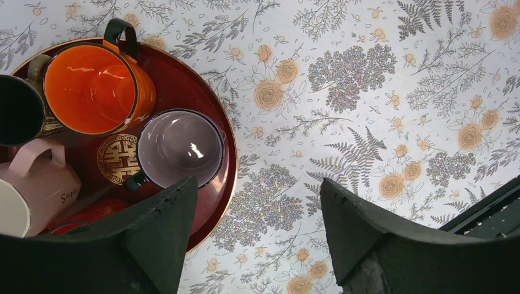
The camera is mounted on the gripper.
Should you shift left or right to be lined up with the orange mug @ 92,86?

left

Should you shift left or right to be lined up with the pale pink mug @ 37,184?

left

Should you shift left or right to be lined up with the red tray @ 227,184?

left

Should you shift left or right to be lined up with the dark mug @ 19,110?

left

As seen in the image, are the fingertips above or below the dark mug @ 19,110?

below

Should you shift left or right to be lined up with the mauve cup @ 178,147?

left

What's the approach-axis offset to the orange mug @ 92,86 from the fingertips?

7.2 in

